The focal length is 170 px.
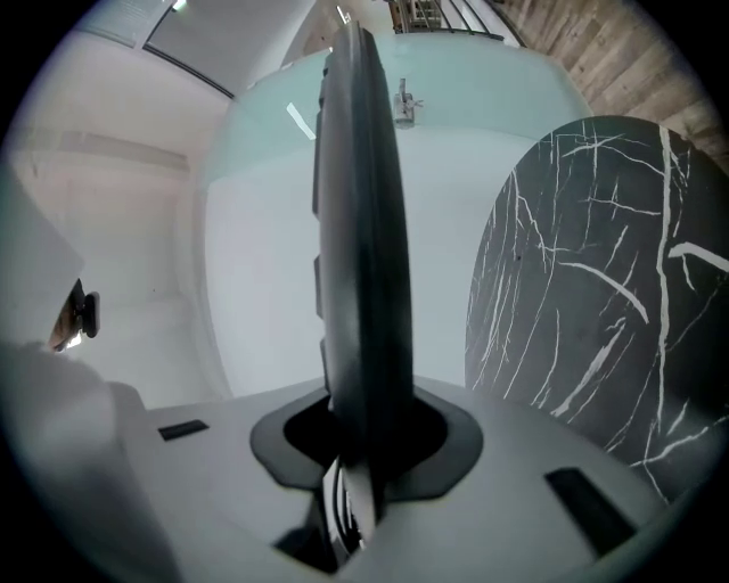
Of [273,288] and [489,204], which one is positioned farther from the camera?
[273,288]

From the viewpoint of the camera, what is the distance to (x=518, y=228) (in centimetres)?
32.4

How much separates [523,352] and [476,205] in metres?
0.57

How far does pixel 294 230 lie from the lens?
82.4 cm

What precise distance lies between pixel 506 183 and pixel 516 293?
304 millimetres

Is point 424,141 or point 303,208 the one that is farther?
point 303,208

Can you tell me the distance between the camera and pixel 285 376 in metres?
1.02

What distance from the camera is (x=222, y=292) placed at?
41.85 inches

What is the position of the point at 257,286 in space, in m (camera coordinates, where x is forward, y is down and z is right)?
(0.949, -0.016, -0.667)

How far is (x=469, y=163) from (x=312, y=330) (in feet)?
3.55

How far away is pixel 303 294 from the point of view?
34.25 inches

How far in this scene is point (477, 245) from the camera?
2.017 feet

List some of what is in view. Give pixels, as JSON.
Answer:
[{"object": "table", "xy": [592, 295]}, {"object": "keyboard", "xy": [361, 227]}]

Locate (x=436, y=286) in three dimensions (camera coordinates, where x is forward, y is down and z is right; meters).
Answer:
(0.694, -0.011, 0.292)

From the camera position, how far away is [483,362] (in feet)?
1.51

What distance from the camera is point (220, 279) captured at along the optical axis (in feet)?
3.44

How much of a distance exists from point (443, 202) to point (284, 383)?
4.591 feet

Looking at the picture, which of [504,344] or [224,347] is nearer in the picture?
[504,344]
